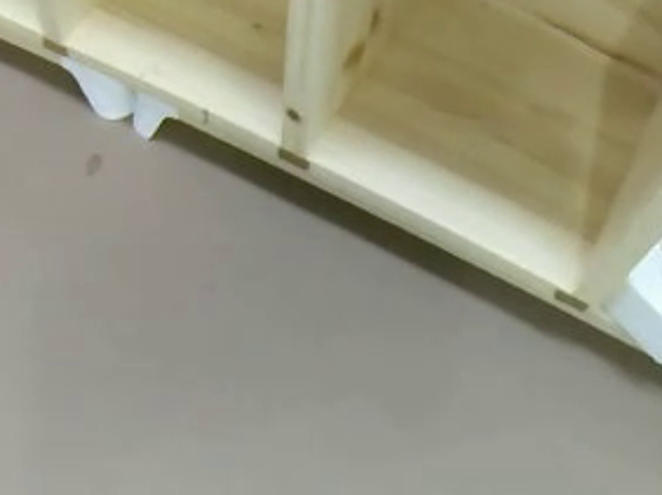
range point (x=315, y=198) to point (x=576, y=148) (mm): 178
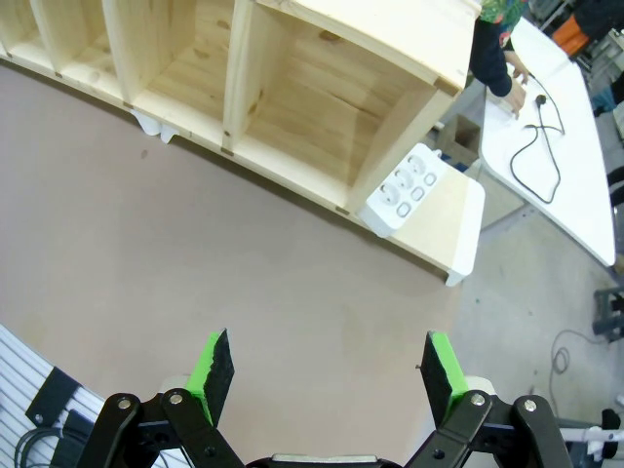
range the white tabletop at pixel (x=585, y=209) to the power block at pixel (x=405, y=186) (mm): 745
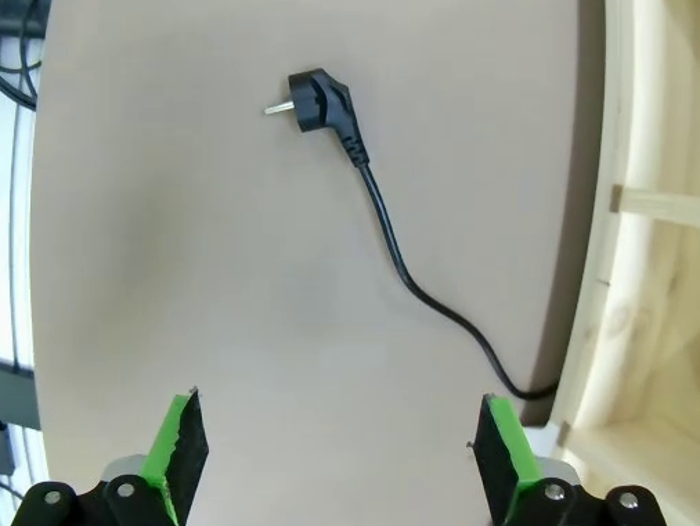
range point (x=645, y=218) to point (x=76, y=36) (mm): 412
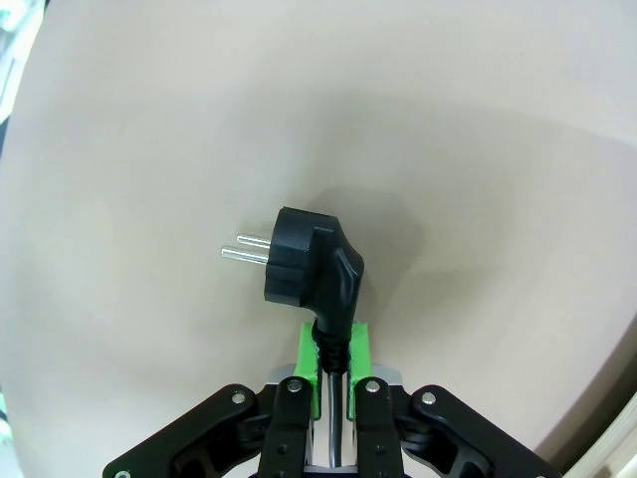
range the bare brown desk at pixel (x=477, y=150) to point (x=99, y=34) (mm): 186
